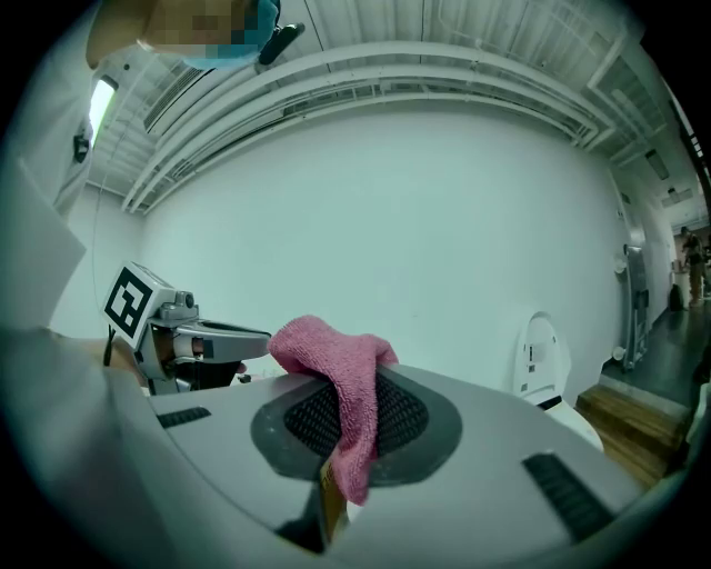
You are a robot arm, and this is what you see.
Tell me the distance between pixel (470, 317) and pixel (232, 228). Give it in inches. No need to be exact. 69 inches.
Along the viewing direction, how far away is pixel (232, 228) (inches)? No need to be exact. 44 inches.
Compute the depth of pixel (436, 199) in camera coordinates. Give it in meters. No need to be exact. 0.88 meters.
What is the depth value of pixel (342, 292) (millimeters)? 925 millimeters.
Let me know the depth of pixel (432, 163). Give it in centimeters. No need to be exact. 90 centimeters.
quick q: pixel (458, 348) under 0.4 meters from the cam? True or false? False.
